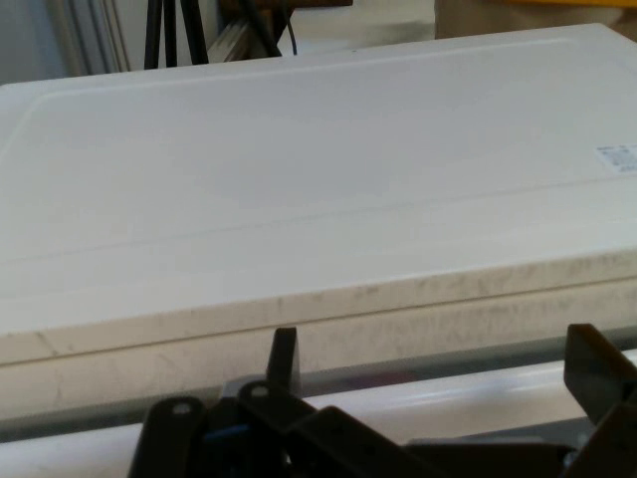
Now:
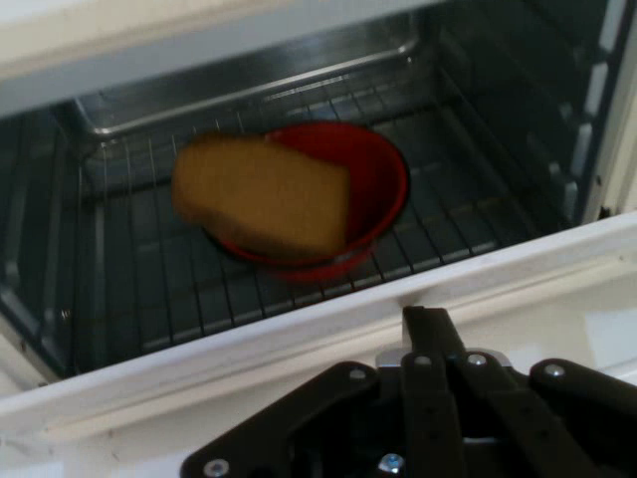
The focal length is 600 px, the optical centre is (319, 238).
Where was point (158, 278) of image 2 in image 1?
out of view
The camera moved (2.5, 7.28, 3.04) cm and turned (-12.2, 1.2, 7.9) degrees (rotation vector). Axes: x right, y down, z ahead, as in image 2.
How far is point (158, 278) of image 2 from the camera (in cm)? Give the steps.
Match in image 1: out of view, so can't triangulate
Depth ≈ 43.6 cm
